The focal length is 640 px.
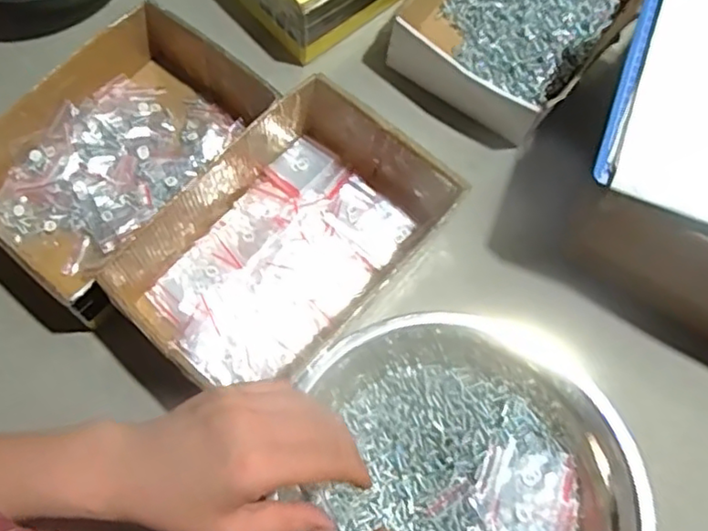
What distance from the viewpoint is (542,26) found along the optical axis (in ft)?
2.13

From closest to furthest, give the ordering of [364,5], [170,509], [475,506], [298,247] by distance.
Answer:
[170,509] < [475,506] < [298,247] < [364,5]

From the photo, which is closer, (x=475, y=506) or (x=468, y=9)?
(x=475, y=506)

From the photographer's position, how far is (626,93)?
498 millimetres

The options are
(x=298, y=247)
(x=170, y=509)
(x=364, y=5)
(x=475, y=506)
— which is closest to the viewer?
(x=170, y=509)

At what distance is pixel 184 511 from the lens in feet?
1.13

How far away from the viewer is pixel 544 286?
0.58 m

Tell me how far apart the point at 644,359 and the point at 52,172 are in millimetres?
542

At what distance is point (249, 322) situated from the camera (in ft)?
1.74

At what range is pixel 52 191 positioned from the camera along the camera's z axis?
553mm

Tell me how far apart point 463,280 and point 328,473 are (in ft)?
0.86

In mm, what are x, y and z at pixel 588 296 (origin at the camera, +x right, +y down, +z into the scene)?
(197, 25, 584)

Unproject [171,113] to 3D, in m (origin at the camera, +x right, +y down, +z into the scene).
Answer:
(-0.177, -0.147, 0.599)

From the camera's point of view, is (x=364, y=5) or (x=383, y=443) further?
(x=364, y=5)

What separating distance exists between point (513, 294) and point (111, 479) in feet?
1.22

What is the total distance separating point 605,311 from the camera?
58.7 cm

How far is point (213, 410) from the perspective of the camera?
36.5 cm

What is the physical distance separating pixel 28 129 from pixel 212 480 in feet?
1.26

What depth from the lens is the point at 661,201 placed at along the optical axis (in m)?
0.47

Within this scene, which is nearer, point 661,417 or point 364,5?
point 661,417

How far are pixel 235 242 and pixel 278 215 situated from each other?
44 mm

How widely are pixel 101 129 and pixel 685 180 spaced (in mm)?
479

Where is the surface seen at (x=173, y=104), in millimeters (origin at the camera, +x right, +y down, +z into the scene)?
(-177, -158, 605)
